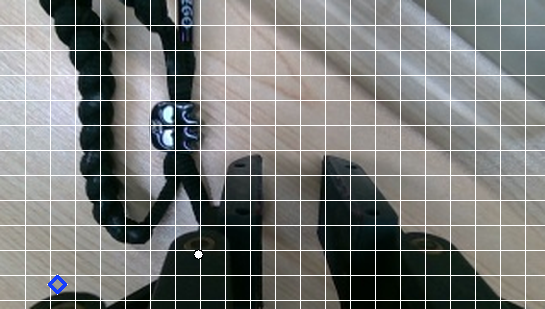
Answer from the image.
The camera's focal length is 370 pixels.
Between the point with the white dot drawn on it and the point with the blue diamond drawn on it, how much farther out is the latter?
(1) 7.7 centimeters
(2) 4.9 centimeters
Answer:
2
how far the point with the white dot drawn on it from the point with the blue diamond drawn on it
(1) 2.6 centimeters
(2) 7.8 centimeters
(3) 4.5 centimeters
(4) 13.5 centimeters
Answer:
2
